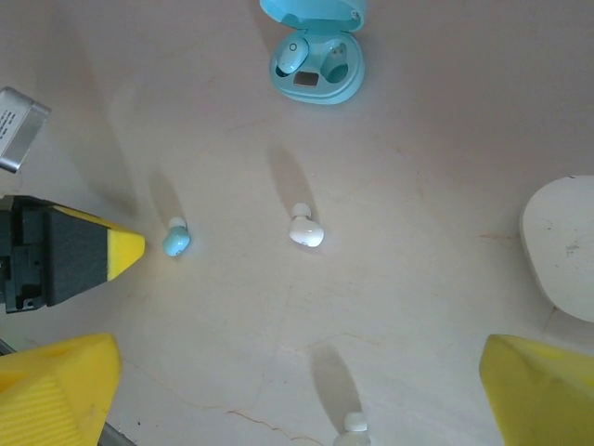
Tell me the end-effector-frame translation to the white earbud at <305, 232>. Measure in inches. right 0.1 in / down 1.1 in / forward 4.6 in
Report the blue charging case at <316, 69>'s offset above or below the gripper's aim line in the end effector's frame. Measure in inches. up 2.3 in
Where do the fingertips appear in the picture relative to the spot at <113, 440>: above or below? above
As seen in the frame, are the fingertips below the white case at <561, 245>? yes
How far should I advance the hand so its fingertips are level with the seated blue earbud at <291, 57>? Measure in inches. 6.3 in
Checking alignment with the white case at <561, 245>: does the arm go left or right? right
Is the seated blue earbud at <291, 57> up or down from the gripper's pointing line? up
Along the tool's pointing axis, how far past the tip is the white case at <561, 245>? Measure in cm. 5.8 cm
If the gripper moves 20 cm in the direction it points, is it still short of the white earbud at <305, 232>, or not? no
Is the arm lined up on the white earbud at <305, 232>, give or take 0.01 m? no
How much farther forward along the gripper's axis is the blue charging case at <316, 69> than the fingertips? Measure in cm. 15.7 cm
